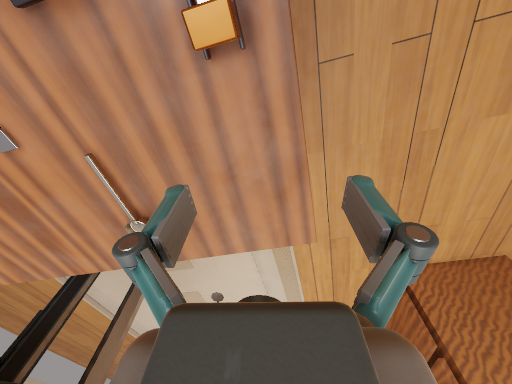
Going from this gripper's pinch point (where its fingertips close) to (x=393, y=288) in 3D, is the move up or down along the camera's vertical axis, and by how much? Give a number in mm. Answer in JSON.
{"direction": "down", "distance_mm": 32}

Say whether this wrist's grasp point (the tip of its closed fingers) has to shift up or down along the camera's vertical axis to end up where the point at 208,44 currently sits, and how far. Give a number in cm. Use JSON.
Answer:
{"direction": "up", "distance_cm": 10.8}

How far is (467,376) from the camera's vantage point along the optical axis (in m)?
1.018

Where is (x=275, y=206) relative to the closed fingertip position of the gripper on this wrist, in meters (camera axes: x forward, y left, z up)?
(0.156, -0.020, -0.018)

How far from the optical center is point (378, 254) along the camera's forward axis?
0.326 feet

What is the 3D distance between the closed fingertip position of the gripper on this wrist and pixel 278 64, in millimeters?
133

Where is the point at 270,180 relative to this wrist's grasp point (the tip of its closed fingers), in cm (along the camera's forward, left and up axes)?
(13.1, -1.1, 1.7)

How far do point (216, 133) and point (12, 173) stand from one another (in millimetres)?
275

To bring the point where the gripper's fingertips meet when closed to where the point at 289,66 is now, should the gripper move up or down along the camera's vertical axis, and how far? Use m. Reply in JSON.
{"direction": "up", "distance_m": 0.117}

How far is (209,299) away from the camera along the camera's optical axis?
71.20 inches

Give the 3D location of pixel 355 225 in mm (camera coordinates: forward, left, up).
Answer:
(118, -55, -19)

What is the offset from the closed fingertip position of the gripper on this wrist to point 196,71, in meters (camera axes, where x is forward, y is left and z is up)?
(0.063, 0.063, 0.115)

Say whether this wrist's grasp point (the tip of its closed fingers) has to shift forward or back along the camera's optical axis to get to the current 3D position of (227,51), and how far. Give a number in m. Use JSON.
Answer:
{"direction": "forward", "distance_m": 0.053}

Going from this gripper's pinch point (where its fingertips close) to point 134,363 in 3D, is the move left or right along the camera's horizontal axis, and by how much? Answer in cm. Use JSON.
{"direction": "left", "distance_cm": 3.4}

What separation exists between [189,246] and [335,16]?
34.35 inches

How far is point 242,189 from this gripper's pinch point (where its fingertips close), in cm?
14.3

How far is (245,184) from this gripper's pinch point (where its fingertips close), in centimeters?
13.8

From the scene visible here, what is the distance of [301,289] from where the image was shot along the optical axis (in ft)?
5.562

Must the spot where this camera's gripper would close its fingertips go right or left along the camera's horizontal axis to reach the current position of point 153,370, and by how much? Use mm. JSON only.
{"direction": "left", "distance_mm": 21}

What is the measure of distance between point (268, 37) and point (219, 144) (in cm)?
11.1
